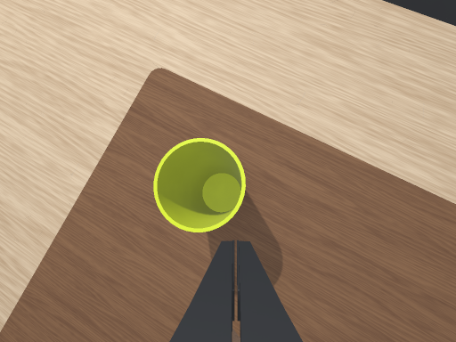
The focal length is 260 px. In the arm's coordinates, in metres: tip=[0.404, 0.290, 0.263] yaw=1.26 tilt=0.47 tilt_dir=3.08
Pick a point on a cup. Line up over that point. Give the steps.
Cup: at (199, 184)
Where the gripper would land: (255, 226)
Error right in the image: about -0.062 m
Error up in the image: about 0.047 m
Image right, in the arm's axes = (cos(yaw), sin(yaw)) = (cos(1.26), sin(1.26)) = (0.306, 0.952)
Image up, in the arm's axes = (-sin(yaw), cos(yaw)) = (-0.952, 0.306)
Move = error right * image right + error up * image up = -0.062 * (0.306, 0.952) + 0.047 * (-0.952, 0.306) = (-0.064, -0.045) m
New position = tip + move = (0.404, 0.290) + (-0.064, -0.045) = (0.340, 0.245) m
Length of the move = sqrt((-0.064)^2 + (-0.045)^2) = 0.078 m
Lined up already (within 0.02 m)? 0.078 >= 0.02, so no
